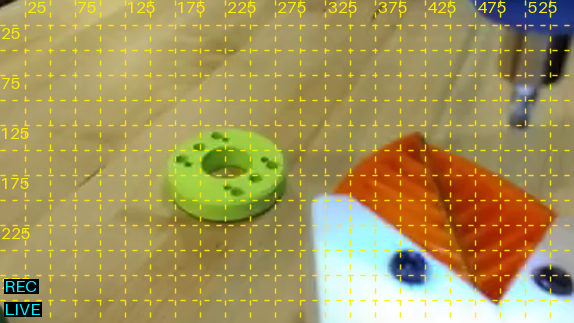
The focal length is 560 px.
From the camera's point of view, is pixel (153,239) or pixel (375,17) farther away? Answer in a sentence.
Pixel (375,17) is the more distant one.
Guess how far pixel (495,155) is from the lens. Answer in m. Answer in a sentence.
That's 0.463m.
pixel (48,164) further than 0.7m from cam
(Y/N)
N
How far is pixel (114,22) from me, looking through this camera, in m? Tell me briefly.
Close to 0.650m.
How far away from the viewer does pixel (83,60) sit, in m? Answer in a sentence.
Pixel (83,60) sits about 0.580m away.
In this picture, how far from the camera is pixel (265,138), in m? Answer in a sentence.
It's 0.440m away.
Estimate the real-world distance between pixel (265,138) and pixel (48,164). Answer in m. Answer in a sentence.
It comes to 0.176m.
